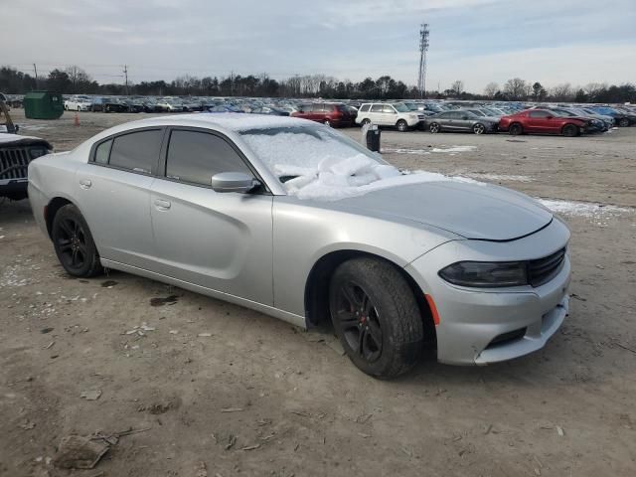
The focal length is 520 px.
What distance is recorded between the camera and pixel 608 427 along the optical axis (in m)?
2.73

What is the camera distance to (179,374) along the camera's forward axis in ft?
10.7

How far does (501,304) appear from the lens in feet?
9.13

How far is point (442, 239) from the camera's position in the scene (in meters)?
2.84

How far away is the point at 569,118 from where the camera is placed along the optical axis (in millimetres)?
25781

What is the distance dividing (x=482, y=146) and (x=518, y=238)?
18.2m

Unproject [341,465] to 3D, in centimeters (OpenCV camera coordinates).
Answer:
(11, 107, 246)

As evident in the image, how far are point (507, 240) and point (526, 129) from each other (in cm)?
2623

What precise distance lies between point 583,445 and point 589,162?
13879mm

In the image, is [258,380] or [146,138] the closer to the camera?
[258,380]

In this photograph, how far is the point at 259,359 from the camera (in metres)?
3.45

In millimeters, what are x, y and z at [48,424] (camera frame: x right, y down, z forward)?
(-1418, 979, 2758)

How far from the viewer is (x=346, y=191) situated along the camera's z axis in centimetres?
344

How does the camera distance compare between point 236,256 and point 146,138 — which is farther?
point 146,138

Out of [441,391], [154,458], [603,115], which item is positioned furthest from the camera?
[603,115]

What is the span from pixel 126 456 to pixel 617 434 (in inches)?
96.7

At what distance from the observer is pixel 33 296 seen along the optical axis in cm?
452

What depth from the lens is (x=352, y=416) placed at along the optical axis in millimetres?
2822

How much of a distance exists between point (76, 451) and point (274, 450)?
959 millimetres

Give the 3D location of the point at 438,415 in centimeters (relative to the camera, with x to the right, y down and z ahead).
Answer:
(66, 96, 285)

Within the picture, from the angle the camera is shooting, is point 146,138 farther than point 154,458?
Yes

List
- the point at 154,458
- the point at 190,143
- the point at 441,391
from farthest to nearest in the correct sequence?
the point at 190,143 > the point at 441,391 > the point at 154,458

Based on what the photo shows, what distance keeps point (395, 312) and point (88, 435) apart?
1715mm
